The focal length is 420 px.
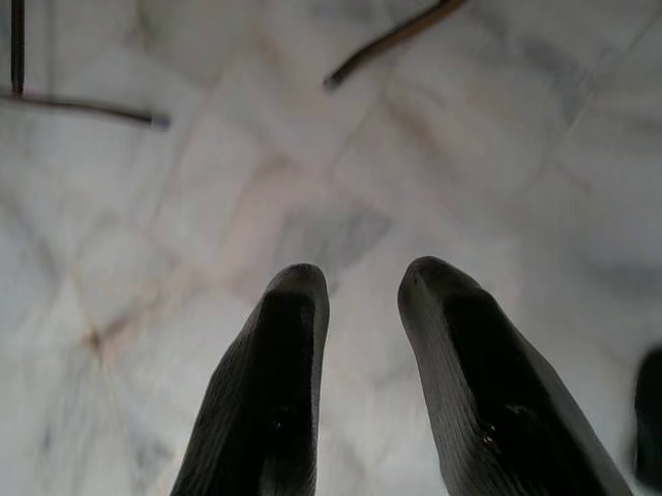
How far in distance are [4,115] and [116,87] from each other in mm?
260

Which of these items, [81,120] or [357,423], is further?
[81,120]

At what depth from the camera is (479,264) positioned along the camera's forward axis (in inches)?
24.29

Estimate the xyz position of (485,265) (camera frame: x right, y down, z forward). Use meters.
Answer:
(0.221, 0.027, 0.615)

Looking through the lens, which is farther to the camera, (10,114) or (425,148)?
(10,114)

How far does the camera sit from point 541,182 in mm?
614

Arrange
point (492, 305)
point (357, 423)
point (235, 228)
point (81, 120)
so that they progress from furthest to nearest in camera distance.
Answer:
point (81, 120)
point (235, 228)
point (357, 423)
point (492, 305)

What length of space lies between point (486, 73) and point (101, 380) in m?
0.857

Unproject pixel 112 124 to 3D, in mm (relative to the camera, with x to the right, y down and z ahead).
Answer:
(-433, -238, 813)

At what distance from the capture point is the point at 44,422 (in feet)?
2.585

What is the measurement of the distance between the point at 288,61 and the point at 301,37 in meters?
0.052

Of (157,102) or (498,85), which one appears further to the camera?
(157,102)

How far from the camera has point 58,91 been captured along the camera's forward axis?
0.842 m

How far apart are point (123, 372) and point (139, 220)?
10.99 inches

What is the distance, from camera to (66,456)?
0.770 metres

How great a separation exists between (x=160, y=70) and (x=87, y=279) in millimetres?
425

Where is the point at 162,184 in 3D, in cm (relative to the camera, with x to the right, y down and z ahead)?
(-32.1, -11.6, 78.5)

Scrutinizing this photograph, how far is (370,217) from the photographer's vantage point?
2.164 ft

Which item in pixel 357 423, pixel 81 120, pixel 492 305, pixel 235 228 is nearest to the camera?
pixel 492 305

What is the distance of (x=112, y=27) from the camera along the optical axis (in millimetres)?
831

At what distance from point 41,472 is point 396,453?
66.8cm

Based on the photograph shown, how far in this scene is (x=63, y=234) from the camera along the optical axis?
2.676 ft

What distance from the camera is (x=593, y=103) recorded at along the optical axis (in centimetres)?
62.2
